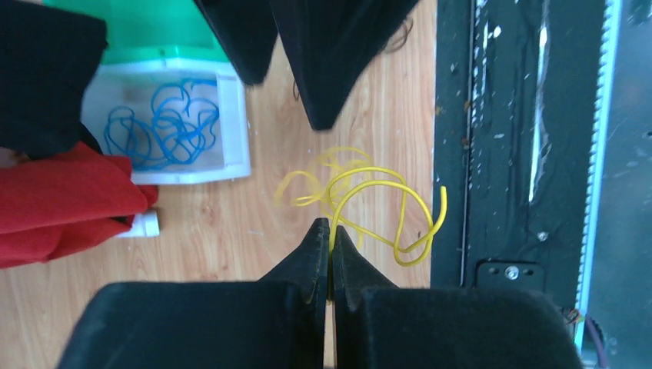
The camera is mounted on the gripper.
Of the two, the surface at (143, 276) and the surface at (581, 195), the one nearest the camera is the surface at (581, 195).
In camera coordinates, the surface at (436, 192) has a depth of 39 centimetres.
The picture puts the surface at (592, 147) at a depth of 33 centimetres.
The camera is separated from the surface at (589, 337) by 37 centimetres.
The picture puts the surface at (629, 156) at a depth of 33 centimetres.
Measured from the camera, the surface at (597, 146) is 33 centimetres away.
